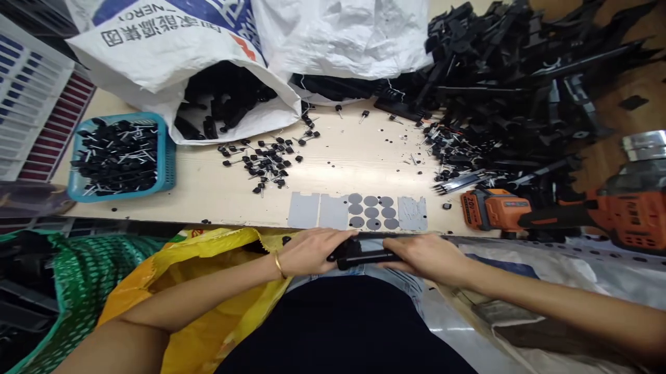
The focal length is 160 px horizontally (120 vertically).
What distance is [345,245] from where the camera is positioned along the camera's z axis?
251 millimetres

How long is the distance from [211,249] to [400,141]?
0.549 m

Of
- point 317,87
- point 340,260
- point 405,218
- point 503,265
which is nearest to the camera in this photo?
point 340,260

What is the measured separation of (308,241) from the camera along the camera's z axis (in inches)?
9.37

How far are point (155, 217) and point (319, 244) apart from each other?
0.425m

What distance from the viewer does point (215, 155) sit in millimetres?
399

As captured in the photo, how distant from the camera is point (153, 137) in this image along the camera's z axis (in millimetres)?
355

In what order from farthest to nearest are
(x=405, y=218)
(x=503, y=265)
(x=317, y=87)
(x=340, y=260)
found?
(x=503, y=265)
(x=317, y=87)
(x=405, y=218)
(x=340, y=260)

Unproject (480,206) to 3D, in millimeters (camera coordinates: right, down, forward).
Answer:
(310, 47, 340)

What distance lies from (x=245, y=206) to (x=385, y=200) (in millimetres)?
330

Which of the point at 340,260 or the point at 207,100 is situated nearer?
the point at 340,260

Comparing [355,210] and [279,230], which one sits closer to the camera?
[355,210]

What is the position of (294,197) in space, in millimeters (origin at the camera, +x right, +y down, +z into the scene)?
(-89, 26, 386)

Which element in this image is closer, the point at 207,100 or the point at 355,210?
the point at 355,210

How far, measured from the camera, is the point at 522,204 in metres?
0.306

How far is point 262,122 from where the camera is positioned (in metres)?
0.388

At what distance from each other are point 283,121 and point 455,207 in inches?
19.28

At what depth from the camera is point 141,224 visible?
653 mm

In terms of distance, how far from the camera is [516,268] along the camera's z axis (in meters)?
0.519

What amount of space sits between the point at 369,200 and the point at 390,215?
0.067m

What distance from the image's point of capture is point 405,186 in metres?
0.391

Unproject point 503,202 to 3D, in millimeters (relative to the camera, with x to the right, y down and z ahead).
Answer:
(325, 33, 308)

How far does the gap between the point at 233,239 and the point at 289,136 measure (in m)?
0.354
